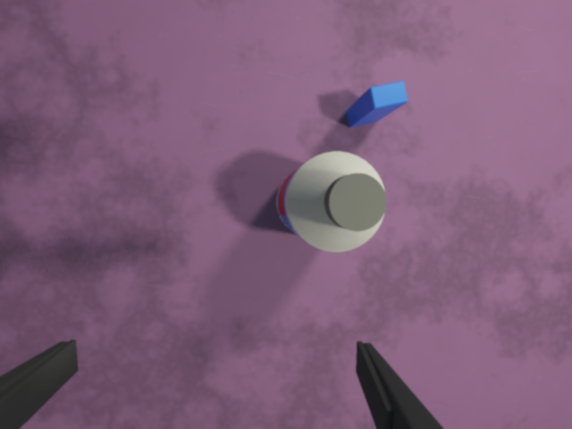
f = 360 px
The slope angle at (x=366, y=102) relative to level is 90°.
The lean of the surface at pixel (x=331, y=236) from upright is 33°.
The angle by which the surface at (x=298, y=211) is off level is 57°.
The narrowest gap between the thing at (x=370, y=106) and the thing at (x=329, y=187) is 1.8 inches.
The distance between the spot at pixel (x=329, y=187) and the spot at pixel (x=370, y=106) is 4.4 inches.
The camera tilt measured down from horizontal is 84°.
